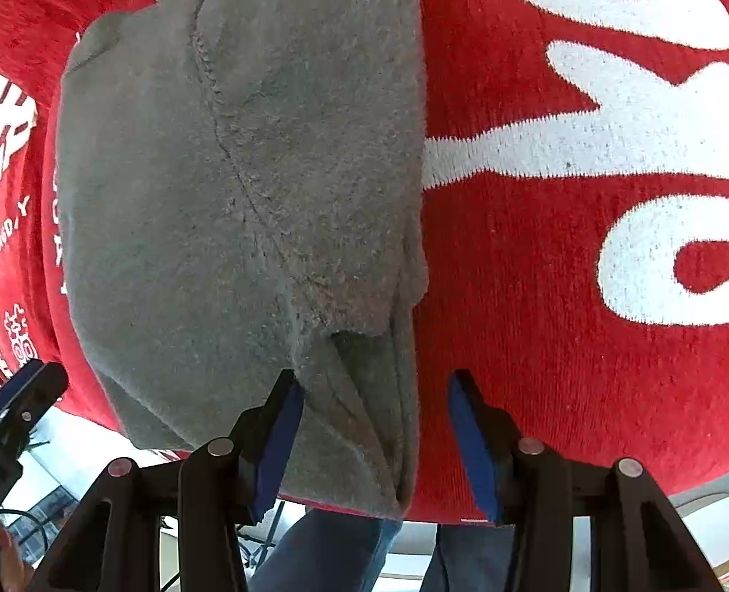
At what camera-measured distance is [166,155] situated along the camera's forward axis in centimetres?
12.0

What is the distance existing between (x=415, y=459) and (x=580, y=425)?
0.268 feet

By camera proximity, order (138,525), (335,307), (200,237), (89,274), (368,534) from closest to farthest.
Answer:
(138,525) → (335,307) → (200,237) → (89,274) → (368,534)

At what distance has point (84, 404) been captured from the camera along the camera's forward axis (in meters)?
0.34

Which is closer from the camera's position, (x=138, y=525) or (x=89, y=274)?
(x=138, y=525)

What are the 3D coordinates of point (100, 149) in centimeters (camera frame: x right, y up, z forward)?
(-13.8, 7.5, 13.5)

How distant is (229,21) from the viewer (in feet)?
0.34

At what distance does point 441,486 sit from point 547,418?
0.08 meters

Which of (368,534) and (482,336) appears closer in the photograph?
(482,336)

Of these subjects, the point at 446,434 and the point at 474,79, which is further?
the point at 446,434

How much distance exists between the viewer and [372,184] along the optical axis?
100 mm

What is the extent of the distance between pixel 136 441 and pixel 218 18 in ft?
0.82

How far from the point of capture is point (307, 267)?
0.339 feet

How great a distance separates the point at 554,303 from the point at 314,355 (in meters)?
0.10

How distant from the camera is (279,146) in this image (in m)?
0.11

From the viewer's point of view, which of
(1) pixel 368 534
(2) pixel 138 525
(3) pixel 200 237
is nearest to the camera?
(2) pixel 138 525

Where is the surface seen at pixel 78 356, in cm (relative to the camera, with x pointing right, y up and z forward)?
(-30.5, -6.7, 28.4)

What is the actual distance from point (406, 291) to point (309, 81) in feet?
0.26

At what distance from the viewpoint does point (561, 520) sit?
50 millimetres

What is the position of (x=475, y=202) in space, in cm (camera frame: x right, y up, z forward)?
(4.3, 3.6, 12.9)

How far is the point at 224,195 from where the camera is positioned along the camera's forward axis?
11.5 centimetres

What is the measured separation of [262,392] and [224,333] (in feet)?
0.09

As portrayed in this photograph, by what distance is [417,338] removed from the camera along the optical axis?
0.15 meters
